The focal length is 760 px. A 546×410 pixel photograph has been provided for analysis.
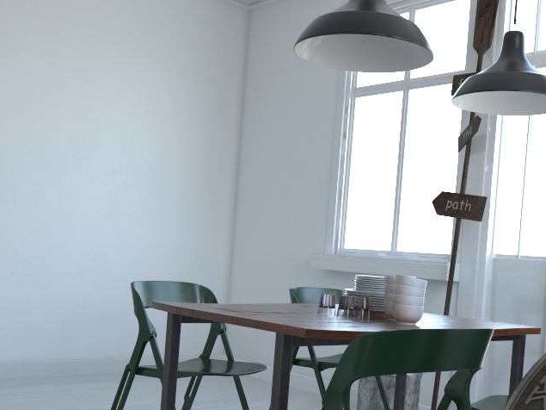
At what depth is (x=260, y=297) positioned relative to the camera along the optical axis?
7332 millimetres

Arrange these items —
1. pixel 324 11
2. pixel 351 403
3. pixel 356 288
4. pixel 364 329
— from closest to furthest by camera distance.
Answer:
1. pixel 364 329
2. pixel 356 288
3. pixel 351 403
4. pixel 324 11

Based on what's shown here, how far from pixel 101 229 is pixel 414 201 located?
2812mm

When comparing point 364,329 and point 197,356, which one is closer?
point 364,329

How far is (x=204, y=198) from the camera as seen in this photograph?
7591 millimetres

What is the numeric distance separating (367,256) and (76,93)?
287cm

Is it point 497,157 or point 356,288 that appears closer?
point 356,288

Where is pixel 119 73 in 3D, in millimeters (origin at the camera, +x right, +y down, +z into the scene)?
(-1368, -1163, 7041)

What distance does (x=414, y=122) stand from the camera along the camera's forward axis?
6.11 metres

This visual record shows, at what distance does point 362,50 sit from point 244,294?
410cm

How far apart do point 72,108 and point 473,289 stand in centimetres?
373

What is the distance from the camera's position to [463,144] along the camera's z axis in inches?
215

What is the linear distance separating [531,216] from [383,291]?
6.54 ft

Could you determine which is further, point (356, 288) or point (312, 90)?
point (312, 90)

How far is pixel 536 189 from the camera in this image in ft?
17.0

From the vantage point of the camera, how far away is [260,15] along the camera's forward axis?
7.79 metres

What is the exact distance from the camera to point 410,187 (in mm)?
6071

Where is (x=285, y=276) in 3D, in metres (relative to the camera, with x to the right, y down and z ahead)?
(0.12, 0.66, 7.07)

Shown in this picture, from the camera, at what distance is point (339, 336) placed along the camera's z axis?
2.72 meters

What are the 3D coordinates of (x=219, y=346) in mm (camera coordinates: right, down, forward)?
(-541, 1435, 7693)

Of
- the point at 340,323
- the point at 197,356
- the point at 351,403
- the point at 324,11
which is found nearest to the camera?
the point at 340,323

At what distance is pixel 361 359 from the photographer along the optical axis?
2.23 meters

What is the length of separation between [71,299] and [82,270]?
0.27 meters
